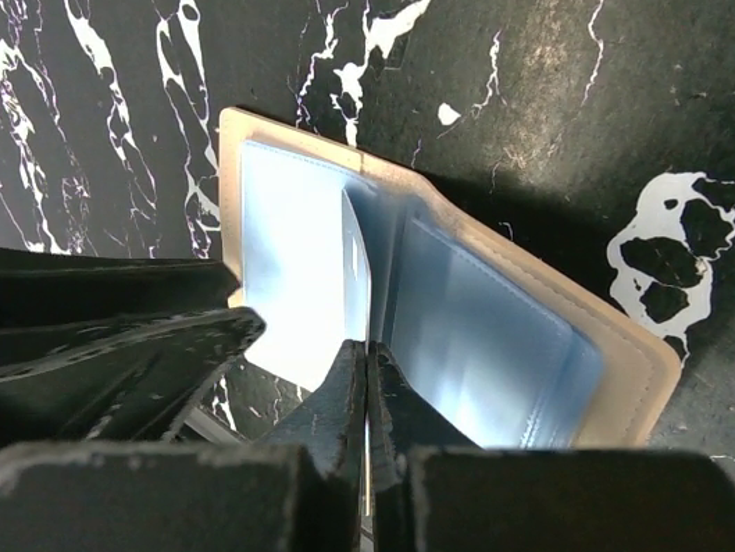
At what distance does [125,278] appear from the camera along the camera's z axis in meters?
0.18

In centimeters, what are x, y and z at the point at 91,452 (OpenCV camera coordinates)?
(-1.8, 1.1, 3.5)

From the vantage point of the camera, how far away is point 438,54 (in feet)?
0.44

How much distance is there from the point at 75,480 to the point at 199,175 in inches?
7.49

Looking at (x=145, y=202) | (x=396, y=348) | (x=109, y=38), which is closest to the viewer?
(x=396, y=348)

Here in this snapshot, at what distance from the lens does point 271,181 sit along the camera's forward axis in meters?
0.18

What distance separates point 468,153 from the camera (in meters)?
0.14

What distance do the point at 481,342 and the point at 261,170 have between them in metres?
0.09

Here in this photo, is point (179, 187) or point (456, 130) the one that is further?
point (179, 187)

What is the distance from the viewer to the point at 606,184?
12.3 centimetres

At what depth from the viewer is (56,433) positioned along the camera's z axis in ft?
0.51

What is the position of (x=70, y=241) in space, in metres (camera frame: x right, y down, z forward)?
(-0.167, -0.019, 0.306)

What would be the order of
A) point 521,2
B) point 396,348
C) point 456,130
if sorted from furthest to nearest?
point 396,348, point 456,130, point 521,2

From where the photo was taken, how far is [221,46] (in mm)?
175

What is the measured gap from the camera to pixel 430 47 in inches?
5.30

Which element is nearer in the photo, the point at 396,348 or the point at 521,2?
the point at 521,2

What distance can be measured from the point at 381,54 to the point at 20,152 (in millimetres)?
244

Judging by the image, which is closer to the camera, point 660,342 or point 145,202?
point 660,342

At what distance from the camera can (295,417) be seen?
92 mm

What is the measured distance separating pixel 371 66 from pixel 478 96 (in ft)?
0.10

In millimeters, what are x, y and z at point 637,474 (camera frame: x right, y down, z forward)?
(17, 12, 33)

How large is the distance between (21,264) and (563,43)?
16.4 cm
